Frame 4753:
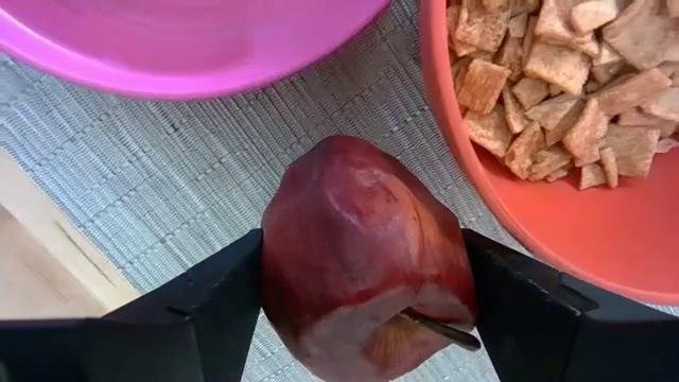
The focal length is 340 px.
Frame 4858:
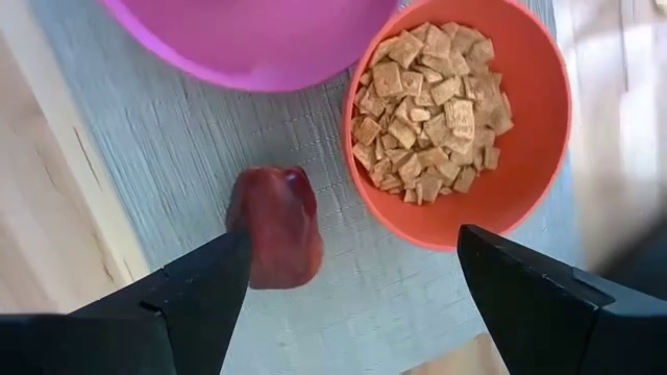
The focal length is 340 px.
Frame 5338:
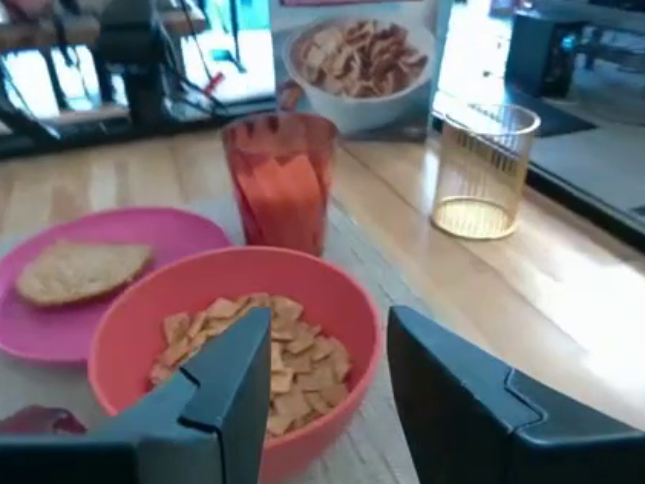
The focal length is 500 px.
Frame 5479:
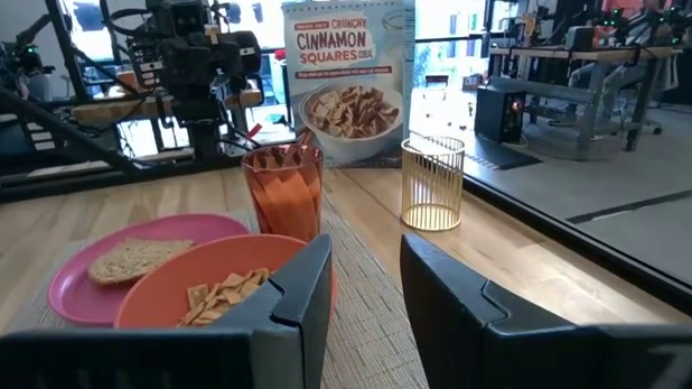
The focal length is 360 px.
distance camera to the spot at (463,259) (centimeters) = 37.4
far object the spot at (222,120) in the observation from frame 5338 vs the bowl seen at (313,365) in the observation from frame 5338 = spot at (222,120) in the observation from frame 5338
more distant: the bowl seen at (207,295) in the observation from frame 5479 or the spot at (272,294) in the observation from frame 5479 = bowl seen at (207,295) in the observation from frame 5479
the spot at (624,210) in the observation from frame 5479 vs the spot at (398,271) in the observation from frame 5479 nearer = spot at (398,271) in the observation from frame 5479
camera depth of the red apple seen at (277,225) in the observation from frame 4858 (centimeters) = 19.4
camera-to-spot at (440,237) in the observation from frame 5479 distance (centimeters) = 41.4
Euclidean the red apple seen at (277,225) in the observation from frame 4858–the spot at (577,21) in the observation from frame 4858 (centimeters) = 30.7
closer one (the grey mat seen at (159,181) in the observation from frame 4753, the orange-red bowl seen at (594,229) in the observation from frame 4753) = orange-red bowl
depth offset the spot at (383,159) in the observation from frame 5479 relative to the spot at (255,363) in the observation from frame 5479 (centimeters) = 68.3
